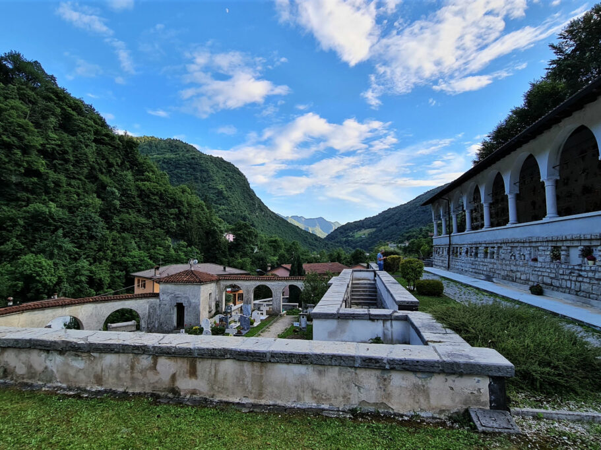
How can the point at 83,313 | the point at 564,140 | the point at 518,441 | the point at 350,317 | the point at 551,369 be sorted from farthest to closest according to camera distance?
the point at 83,313 > the point at 564,140 > the point at 350,317 > the point at 551,369 > the point at 518,441

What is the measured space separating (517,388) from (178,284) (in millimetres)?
20406

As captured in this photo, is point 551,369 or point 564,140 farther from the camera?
point 564,140

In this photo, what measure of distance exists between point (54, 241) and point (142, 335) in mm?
38026

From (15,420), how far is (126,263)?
41.3 meters

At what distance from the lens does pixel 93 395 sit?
3.08 meters

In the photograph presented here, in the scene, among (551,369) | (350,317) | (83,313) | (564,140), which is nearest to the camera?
(551,369)

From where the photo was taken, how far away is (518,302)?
9410 millimetres

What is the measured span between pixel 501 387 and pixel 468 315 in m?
2.12

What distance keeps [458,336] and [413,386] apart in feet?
3.89

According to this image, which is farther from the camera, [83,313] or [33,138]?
[33,138]

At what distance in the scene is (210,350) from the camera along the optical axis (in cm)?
290

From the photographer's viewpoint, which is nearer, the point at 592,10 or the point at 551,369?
the point at 551,369

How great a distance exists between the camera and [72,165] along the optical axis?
41.0 meters

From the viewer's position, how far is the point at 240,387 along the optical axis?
2843 millimetres

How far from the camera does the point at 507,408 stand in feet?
7.93

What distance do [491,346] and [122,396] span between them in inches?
174

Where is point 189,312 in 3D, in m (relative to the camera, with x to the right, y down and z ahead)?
(-7.67, 6.13, 19.68)

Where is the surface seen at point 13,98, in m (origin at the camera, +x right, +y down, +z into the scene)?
(-36.60, -16.19, 37.08)

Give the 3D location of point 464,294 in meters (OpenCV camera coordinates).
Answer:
(6.72, 2.87, 11.07)

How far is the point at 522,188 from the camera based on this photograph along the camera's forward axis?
16.7 m

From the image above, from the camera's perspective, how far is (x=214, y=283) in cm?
2211

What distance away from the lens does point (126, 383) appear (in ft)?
10.2
